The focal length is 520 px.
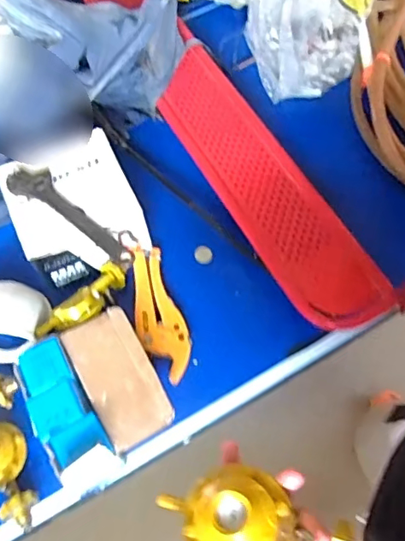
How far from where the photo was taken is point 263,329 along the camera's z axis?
32.10 inches

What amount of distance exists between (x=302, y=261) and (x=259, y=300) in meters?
0.100

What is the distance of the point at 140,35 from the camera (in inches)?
35.52

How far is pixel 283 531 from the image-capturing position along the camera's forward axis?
37.8 centimetres

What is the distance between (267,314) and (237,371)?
0.364 ft

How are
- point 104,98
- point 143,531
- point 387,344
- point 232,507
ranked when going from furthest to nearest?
point 143,531 → point 387,344 → point 104,98 → point 232,507

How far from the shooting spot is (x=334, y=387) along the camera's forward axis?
4.754 feet

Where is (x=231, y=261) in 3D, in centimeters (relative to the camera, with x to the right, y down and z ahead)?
(4.7, -1.4, 85.9)

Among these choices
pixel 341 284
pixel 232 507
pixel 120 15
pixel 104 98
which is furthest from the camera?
pixel 104 98

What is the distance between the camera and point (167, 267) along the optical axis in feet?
2.761

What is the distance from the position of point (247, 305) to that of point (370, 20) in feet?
1.990

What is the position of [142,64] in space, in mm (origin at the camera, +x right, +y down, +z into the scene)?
(-106, -360, 932)

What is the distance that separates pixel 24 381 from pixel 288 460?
3.306ft

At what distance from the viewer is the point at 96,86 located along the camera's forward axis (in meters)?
0.875

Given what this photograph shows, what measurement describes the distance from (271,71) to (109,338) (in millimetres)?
607

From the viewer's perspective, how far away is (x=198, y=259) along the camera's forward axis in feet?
2.798

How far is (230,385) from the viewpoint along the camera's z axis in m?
0.763

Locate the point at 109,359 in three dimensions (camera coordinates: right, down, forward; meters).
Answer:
(-0.126, 0.122, 0.701)

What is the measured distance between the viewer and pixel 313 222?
2.704ft

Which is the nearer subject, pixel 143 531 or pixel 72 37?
pixel 72 37

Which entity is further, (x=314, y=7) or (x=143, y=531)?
(x=143, y=531)

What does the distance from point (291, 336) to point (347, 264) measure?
14.0 cm

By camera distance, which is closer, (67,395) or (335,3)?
(67,395)
